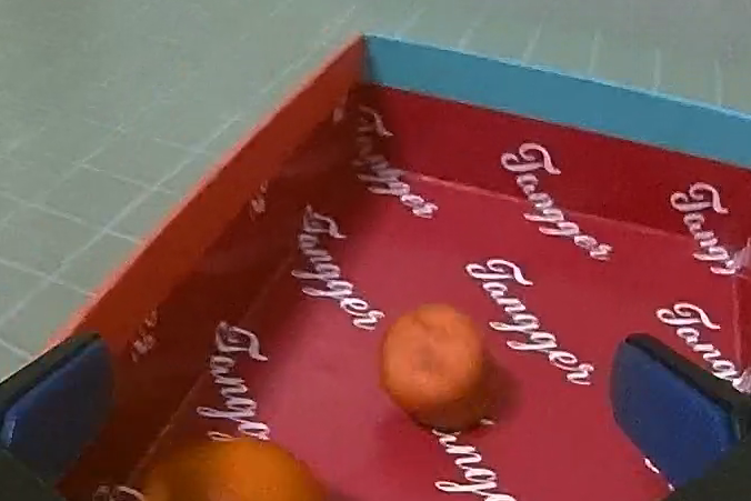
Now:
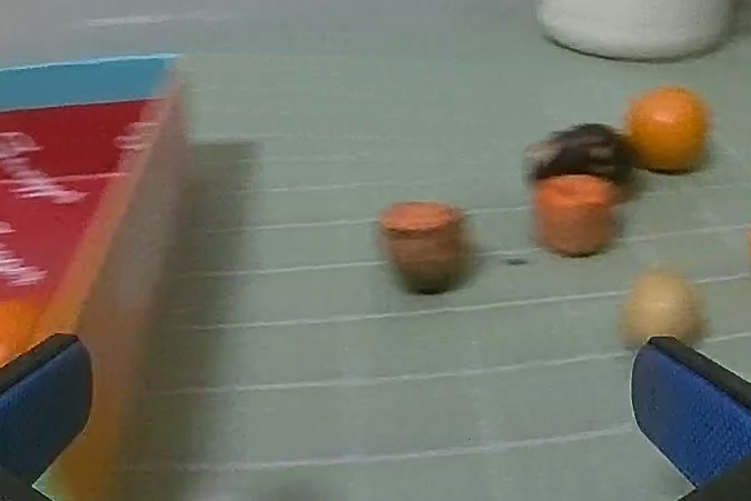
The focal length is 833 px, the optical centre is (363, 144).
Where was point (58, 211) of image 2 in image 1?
[594, 265]
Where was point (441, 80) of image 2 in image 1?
out of view
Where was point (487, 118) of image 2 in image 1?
out of view
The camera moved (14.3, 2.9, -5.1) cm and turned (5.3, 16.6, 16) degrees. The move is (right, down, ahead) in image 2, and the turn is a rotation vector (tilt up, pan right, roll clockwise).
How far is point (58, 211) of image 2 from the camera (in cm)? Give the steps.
Same point in image 1: (594, 265)
Lens distortion: too large to triangulate
Estimated depth: about 34.7 cm
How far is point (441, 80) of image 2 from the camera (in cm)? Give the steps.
Same point in image 1: out of view, so can't triangulate
Estimated depth: about 47.5 cm
